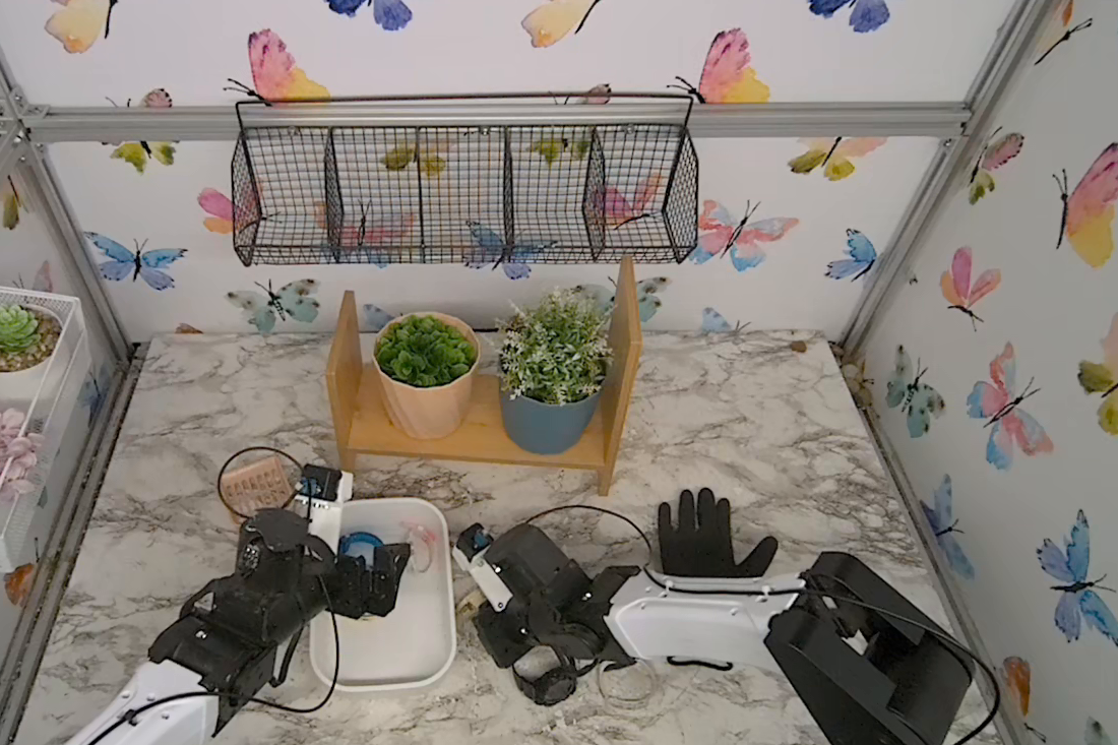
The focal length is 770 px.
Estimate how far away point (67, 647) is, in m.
0.92
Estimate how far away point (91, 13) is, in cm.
87.1
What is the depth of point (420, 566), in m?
0.97
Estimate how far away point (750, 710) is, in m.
0.88
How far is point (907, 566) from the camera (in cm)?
98.9
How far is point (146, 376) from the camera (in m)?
1.20
